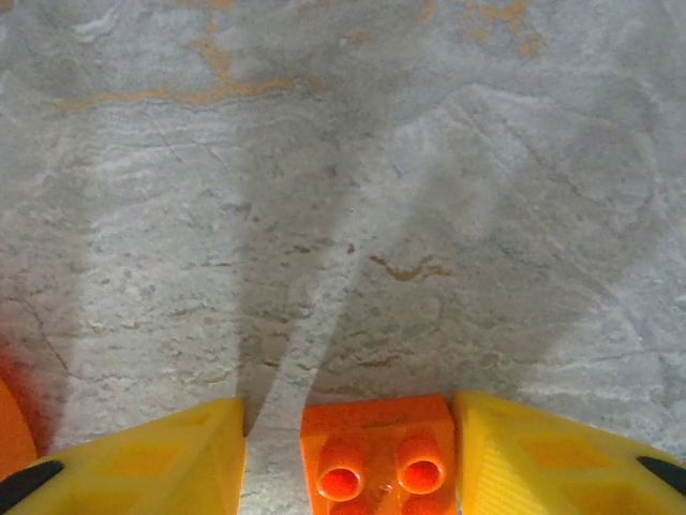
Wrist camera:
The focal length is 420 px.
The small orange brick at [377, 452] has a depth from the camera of three inches.
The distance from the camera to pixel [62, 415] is four inches.
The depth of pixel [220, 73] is three inches.
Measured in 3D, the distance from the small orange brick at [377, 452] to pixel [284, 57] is three inches.
